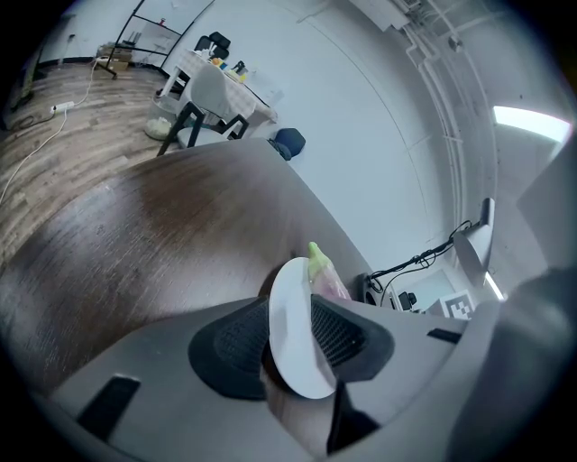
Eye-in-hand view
Does the camera see the point at 370,261 from a shorter distance than the point at 204,176? Write 1 for yes and 0 for no.
0

How far does the camera sit from the point at 367,167? Tell me briefly.
Somewhere near 1.92 metres.

Based on this photo, what's the distance between the point at 367,167 and the point at 383,235? Tell me briefly.
1.49 metres or so.

From where this photo was taken, how far away is the point at 288,288? Tell me briefly.
Close to 0.12 metres.

Distance from the point at 204,176 to the point at 288,288? Tell me briefly.
0.14 metres

